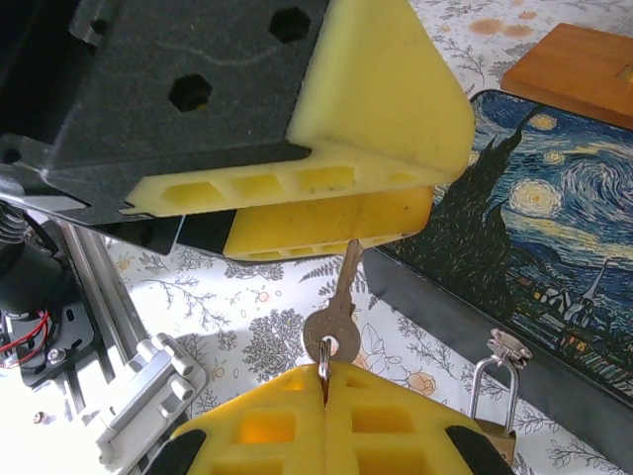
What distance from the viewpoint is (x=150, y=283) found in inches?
14.90

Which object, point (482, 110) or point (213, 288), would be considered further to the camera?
point (213, 288)

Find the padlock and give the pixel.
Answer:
[495, 440]

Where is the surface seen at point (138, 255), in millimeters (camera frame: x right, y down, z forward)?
(-189, 19, 403)

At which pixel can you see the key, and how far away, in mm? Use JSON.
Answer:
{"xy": [334, 314], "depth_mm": 95}

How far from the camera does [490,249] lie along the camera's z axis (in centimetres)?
23.1

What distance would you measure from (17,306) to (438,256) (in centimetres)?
37.2

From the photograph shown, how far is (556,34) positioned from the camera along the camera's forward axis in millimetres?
442

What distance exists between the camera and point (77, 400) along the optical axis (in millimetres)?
323

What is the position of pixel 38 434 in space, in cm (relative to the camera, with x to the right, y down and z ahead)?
(-22.9, 16.1, 31.1)

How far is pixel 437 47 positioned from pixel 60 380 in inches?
22.25

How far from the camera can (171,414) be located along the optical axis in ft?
0.938

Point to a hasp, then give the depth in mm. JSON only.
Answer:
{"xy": [506, 346], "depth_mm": 210}

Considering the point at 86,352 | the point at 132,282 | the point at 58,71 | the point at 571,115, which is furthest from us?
the point at 132,282

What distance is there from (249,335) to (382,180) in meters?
0.284

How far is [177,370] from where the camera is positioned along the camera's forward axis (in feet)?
0.968

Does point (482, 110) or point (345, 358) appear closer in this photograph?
point (345, 358)

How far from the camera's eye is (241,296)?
13.73 inches

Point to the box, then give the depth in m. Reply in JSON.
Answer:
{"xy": [554, 228], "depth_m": 0.230}

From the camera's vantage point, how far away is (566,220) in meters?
0.231

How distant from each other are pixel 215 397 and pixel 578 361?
246 mm
